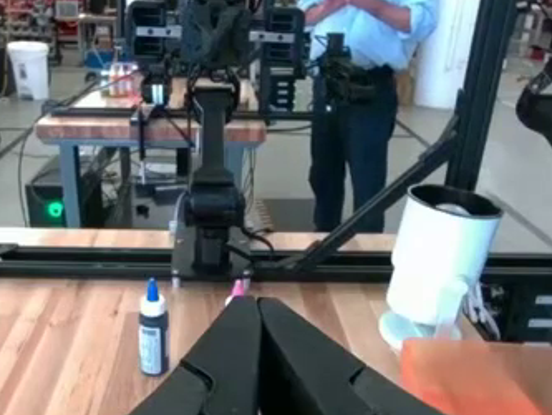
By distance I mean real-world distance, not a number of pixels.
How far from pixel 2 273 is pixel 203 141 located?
1.205ft

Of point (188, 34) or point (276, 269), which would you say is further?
point (276, 269)

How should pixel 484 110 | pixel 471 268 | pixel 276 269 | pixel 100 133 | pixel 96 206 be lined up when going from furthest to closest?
pixel 96 206 → pixel 100 133 → pixel 276 269 → pixel 484 110 → pixel 471 268

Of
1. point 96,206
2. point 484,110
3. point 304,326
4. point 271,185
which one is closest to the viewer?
point 304,326

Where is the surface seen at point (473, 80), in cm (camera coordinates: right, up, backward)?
(26.0, 16.8, -75.7)

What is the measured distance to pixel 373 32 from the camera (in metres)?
1.991

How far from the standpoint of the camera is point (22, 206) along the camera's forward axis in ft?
9.780

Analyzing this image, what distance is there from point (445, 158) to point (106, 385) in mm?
534

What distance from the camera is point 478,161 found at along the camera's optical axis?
0.773 meters

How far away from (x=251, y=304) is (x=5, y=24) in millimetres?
5751

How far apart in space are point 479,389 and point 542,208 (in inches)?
113.63

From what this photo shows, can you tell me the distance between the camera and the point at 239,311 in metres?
0.098

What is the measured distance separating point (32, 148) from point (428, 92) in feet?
10.434

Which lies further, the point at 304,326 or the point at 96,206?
the point at 96,206

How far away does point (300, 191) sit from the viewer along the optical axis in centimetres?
324.7

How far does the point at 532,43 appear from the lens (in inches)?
187.00

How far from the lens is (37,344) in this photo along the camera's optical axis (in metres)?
0.637

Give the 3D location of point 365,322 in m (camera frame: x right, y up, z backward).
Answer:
(0.119, -0.157, -0.739)

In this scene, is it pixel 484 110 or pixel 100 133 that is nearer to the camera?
pixel 484 110

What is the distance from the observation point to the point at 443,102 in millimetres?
4541

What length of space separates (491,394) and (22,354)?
54.5 centimetres

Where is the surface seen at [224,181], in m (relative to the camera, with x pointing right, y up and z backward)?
(-0.077, 0.037, -0.790)

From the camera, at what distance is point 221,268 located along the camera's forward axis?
81.0 centimetres
